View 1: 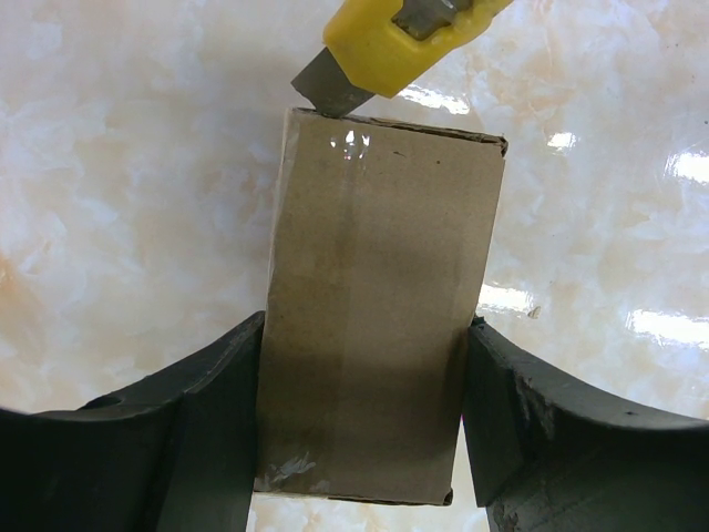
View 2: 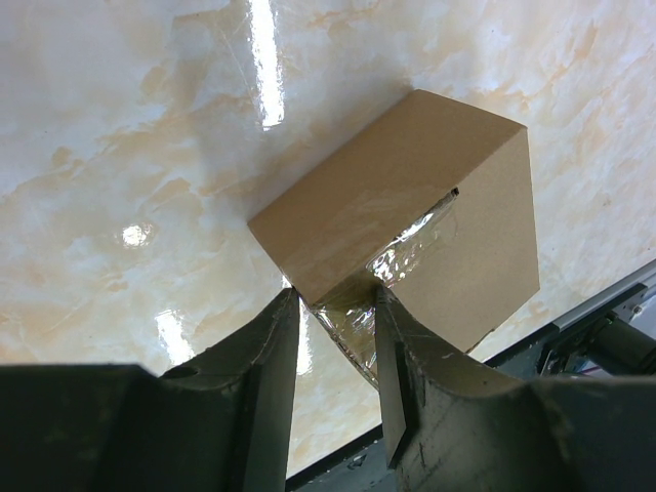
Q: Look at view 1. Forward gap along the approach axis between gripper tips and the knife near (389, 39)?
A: 0.3 inches.
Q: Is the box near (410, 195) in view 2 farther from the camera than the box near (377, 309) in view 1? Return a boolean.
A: True
